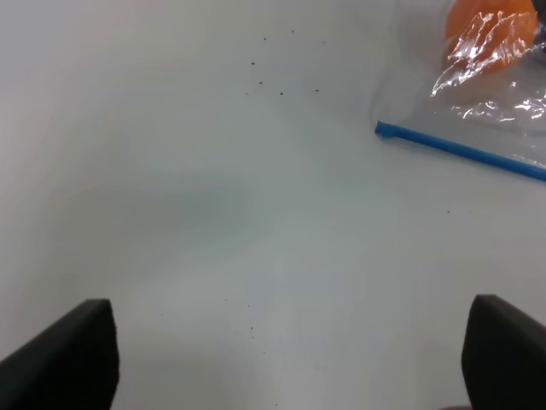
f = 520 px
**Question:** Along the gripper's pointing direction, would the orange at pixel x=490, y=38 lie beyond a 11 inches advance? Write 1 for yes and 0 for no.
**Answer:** 1

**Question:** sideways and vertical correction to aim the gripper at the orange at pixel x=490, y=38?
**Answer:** About 7.7 inches to the right and 1.2 inches up.

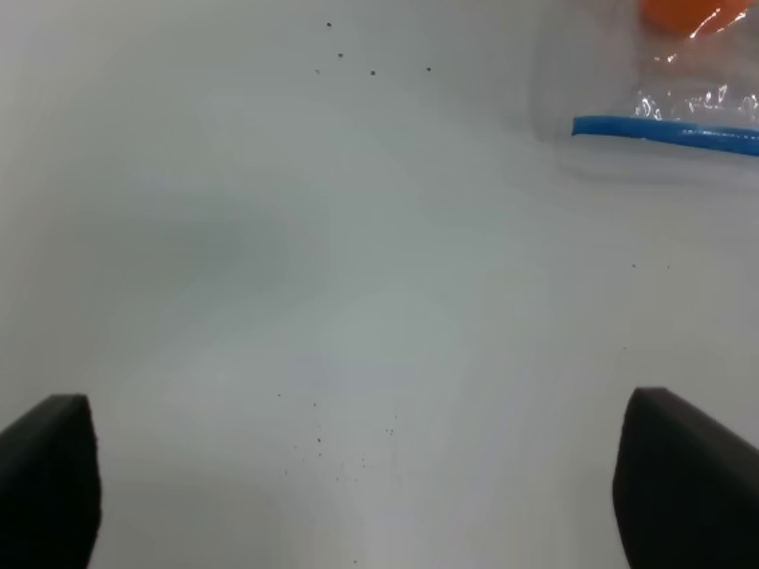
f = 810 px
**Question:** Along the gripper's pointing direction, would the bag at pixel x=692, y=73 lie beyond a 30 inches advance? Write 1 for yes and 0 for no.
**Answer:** 0

